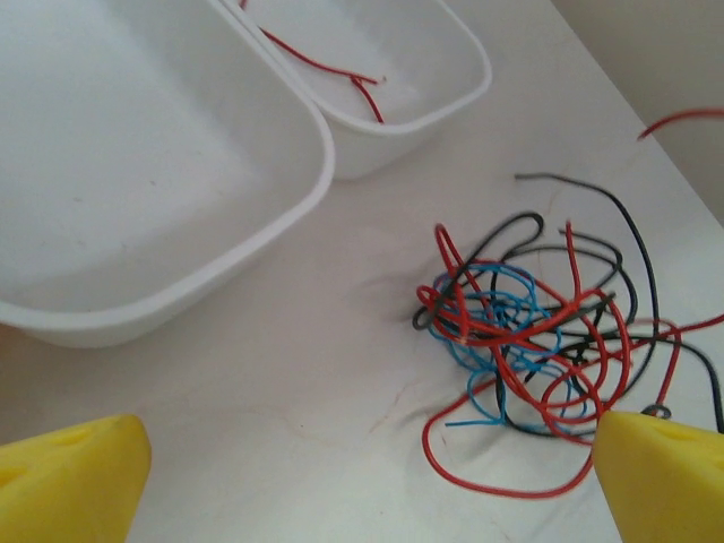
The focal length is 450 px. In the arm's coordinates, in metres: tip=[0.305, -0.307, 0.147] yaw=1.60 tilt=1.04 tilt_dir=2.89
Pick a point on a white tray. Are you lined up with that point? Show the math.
White tray: pixel (162, 149)
Spot straight below the gripper: (250, 485)
Error right in the image: about -0.071 m
Error up in the image: about 0.167 m
Image right, in the arm's axes = (cos(yaw), sin(yaw)) = (cos(1.60), sin(1.60)) = (-0.029, 1.000)
Image up, in the arm's axes = (-sin(yaw), cos(yaw)) = (-1.000, -0.029)
Move = error right * image right + error up * image up = -0.071 * (-0.029, 1.000) + 0.167 * (-1.000, -0.029) = (-0.165, -0.076) m
Target = tip + move = (0.305, -0.307) + (-0.165, -0.076) = (0.140, -0.383) m
Length of the move = sqrt((-0.165)^2 + (-0.076)^2) = 0.182 m
Lined up (within 0.02 m)? 0.182 >= 0.02, so no
